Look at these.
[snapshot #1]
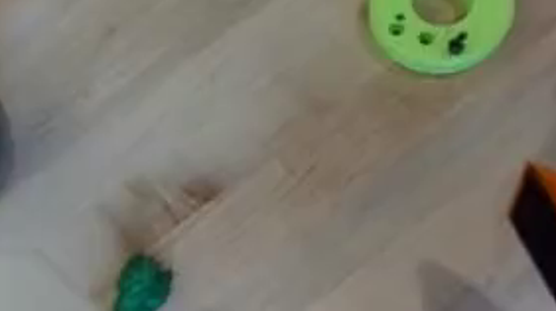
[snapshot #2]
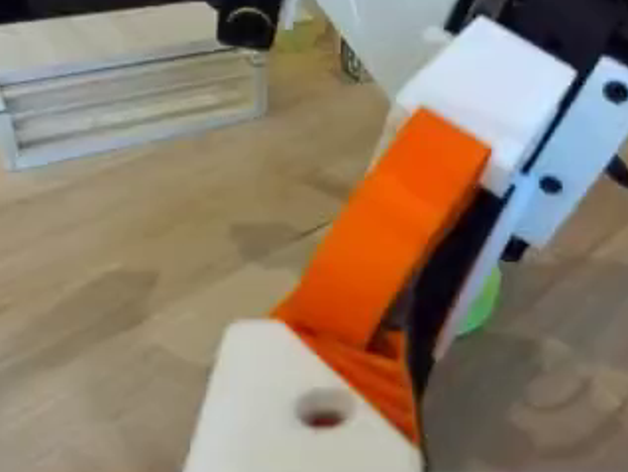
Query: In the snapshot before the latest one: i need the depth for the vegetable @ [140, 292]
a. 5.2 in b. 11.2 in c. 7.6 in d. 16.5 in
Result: d
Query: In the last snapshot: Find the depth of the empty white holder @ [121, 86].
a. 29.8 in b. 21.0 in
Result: b
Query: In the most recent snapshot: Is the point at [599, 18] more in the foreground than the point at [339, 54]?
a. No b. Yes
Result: b
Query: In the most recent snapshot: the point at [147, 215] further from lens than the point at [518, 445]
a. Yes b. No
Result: a
